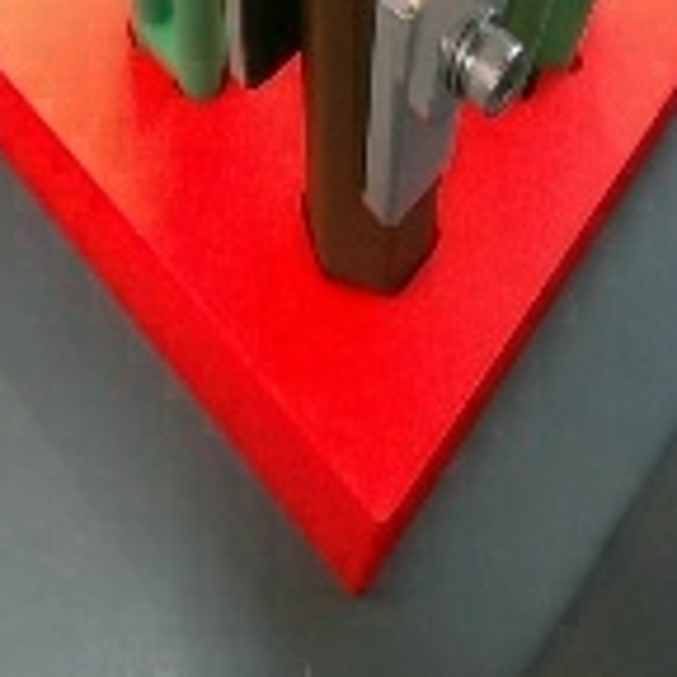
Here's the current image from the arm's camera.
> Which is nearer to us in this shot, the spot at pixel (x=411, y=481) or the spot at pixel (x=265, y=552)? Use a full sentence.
The nearer to the camera, of the spot at pixel (x=411, y=481) and the spot at pixel (x=265, y=552), is the spot at pixel (x=411, y=481).
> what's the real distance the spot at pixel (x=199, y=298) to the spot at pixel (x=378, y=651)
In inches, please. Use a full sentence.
The distance of the spot at pixel (x=199, y=298) from the spot at pixel (x=378, y=651) is about 3.3 inches.
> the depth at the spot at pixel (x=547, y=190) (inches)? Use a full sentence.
From the viewpoint of this photo, the spot at pixel (x=547, y=190) is 7.7 inches away.
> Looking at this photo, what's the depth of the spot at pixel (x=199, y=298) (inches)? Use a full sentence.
The estimated depth of the spot at pixel (x=199, y=298) from the camera is 6.8 inches.
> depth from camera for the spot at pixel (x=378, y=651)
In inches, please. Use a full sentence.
Relative to the camera, the spot at pixel (x=378, y=651) sits at a depth of 7.8 inches.
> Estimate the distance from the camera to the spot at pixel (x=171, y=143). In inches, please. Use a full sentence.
In camera coordinates, the spot at pixel (x=171, y=143) has a depth of 7.4 inches.
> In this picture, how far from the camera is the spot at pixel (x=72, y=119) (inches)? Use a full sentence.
The spot at pixel (x=72, y=119) lies at roughly 7.4 inches from the camera.
